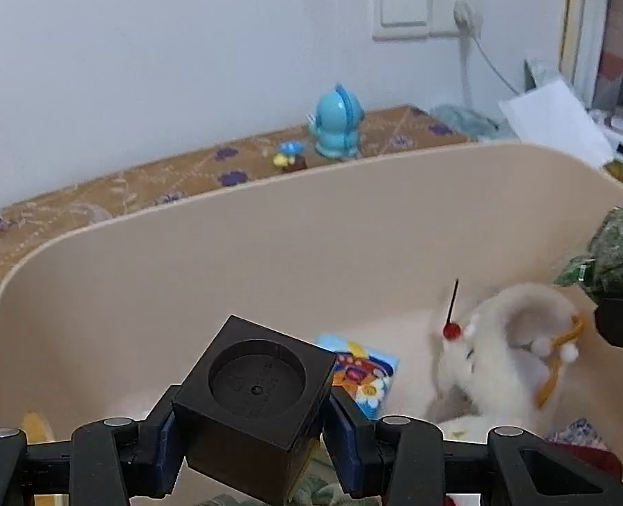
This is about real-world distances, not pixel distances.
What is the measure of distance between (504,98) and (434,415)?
2.023 ft

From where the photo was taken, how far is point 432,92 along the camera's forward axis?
2.153 ft

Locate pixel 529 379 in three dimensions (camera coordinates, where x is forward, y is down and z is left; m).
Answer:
(0.236, 0.061, -0.110)

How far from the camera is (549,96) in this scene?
0.378 m

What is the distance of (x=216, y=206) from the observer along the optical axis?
22.3 cm

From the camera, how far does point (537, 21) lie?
0.681 meters

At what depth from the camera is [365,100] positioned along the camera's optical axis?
61.0 centimetres

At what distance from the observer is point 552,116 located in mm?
369

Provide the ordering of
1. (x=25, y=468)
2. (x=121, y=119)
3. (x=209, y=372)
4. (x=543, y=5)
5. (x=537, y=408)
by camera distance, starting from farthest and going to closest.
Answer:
(x=543, y=5) > (x=121, y=119) > (x=537, y=408) > (x=209, y=372) > (x=25, y=468)

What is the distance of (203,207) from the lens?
0.221 meters

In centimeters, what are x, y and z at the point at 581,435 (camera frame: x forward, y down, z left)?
(21.7, 8.6, -13.4)

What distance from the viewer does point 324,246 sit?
0.258 meters

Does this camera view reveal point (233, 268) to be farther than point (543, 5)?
No

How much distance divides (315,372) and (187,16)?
0.436 meters

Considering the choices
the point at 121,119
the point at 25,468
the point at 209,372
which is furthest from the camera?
the point at 121,119

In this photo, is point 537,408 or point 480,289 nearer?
point 537,408

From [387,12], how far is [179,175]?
30.8cm

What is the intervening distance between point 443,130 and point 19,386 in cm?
51.3

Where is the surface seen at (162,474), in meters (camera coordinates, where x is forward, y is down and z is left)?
(0.095, 0.045, 0.030)

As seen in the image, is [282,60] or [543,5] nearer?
[282,60]

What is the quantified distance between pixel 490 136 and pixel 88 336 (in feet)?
1.909

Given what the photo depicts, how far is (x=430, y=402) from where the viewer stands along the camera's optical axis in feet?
0.870

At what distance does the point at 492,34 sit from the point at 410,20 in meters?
0.161
